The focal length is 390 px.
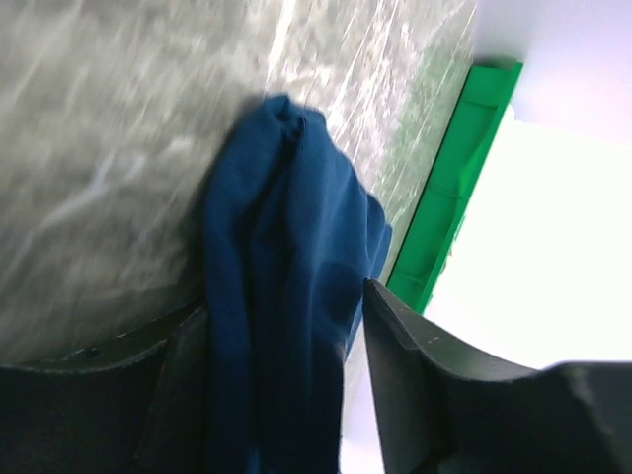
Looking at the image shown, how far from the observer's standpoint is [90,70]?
7.2cm

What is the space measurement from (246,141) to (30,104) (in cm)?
5.9

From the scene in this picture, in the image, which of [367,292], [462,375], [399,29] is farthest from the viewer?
[399,29]

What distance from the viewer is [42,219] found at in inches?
2.94

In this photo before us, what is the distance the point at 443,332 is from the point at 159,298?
81 mm

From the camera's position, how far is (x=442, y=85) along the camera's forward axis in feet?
1.26

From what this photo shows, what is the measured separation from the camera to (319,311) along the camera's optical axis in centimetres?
13.0

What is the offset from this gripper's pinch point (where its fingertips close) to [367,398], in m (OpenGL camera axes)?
(0.117, -0.312, -0.651)

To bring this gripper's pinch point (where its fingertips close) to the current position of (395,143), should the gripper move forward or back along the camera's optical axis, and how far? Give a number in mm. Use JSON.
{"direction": "forward", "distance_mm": 152}

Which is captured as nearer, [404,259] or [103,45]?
[103,45]

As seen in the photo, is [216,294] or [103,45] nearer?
[103,45]

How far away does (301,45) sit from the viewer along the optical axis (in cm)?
13.4

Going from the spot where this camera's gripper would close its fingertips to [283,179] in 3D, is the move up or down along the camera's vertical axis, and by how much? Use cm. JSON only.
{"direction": "up", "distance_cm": 3.7}

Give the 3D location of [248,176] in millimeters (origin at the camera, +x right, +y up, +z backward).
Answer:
(-20, 19, -117)

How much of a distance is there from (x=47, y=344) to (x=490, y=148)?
52.0 cm

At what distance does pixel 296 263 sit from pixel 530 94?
607 mm

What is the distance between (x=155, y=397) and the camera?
7.8 centimetres

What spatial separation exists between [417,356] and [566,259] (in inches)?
28.88

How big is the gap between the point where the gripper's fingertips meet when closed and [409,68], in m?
0.19

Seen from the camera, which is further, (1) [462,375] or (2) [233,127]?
(2) [233,127]

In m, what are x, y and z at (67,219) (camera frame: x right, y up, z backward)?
(-0.051, 0.004, -0.079)

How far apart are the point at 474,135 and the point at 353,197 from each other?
0.42 metres

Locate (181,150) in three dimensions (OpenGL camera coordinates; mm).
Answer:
(-35, 23, -101)

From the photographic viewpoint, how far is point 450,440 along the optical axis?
0.06 metres

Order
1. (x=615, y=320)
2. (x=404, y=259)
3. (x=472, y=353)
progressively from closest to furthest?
(x=472, y=353), (x=404, y=259), (x=615, y=320)

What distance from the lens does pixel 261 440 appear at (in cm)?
11.6

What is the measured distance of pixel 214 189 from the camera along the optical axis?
0.372ft
